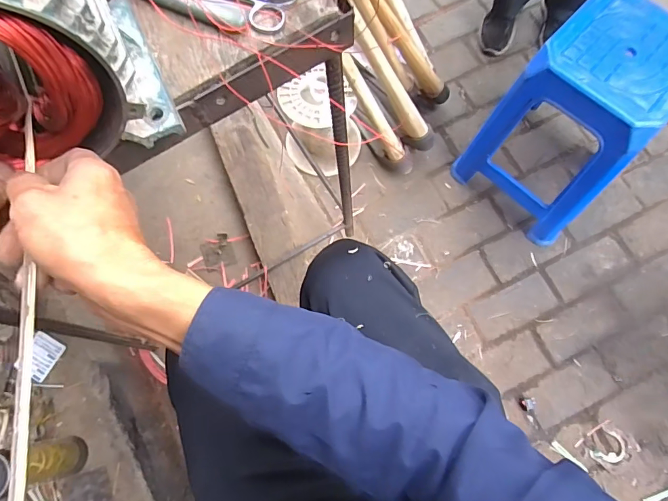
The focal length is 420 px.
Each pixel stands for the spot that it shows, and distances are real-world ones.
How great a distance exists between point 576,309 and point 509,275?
19.7cm

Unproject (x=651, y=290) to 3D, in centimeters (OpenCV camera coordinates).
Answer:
(88.2, 11.5, 114.1)

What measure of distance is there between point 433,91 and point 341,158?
0.75 m

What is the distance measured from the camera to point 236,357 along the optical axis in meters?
0.25

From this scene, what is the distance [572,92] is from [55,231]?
921 mm

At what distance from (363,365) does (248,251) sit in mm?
773

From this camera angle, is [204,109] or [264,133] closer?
[204,109]

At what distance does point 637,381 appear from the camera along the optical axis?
105.3 centimetres

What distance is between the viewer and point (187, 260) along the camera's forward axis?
3.281 ft

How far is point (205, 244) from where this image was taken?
1007 millimetres

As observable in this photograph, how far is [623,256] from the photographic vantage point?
1173 millimetres

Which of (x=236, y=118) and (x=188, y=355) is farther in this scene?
(x=236, y=118)

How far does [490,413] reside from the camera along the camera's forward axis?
247 millimetres

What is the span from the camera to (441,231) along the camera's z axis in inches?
47.50

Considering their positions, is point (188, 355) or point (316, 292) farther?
point (316, 292)

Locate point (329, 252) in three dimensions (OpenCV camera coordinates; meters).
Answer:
(-0.006, 0.005, 0.531)

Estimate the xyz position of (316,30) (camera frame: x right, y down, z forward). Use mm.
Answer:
(-16, -208, 421)

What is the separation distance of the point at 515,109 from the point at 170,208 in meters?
0.84

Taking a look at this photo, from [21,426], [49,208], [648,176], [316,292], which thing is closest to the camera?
[21,426]

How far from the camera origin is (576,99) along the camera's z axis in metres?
0.85

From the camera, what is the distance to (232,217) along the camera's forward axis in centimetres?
103.5

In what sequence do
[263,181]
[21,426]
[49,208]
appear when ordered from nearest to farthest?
[21,426]
[49,208]
[263,181]

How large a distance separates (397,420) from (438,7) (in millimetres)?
1604
